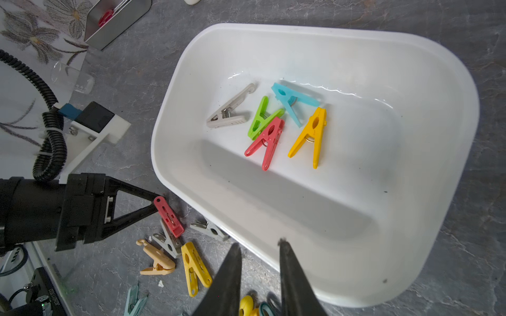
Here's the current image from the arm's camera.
In a selfie-style mirrored version of this photo, is the red clothespin on the left side?
no
Moving the red clothespin the least distance sideways to touch a side border, which border, left or right, would it touch?
left
